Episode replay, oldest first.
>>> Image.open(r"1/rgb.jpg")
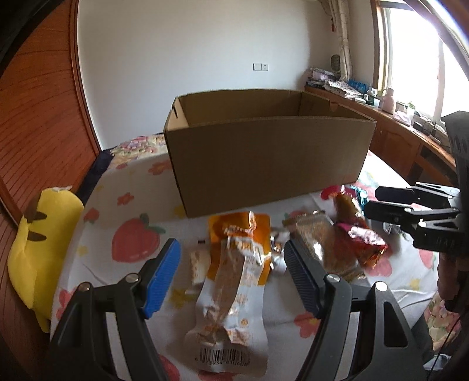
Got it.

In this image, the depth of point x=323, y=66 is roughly sixty-four inches.
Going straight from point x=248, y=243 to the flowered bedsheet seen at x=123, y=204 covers nine inches.
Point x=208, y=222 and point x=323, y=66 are ninety-six inches apart.
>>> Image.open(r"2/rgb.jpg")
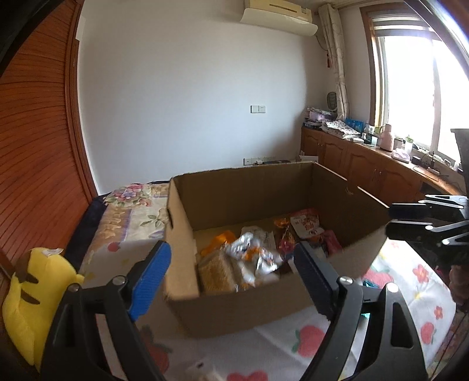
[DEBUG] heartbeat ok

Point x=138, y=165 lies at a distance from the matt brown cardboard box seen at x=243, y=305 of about seventy-seven inches.
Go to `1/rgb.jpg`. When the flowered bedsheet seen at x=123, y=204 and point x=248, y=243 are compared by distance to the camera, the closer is point x=248, y=243.
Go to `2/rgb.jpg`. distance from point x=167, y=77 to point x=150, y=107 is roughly fourteen inches
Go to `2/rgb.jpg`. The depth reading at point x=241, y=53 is fifty-seven inches.
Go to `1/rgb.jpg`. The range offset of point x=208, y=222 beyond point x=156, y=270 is four inches.
